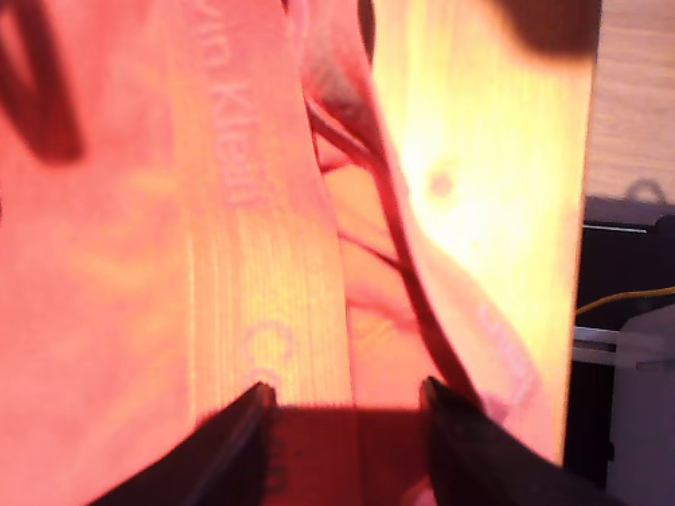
Camera distance of pixel 412,195? Answer in inches. Digits only.

6

Camera distance of pixel 647,174? Answer in inches. Digits only.

35

Camera distance of pixel 180,485? Answer in inches. Digits only.

3

Camera distance of pixel 162,70? Answer in inches. Digits only.

6

Camera distance of pixel 114,479? Answer in inches. Digits only.

6

Camera distance of pixel 176,53? Answer in inches. Digits only.

6

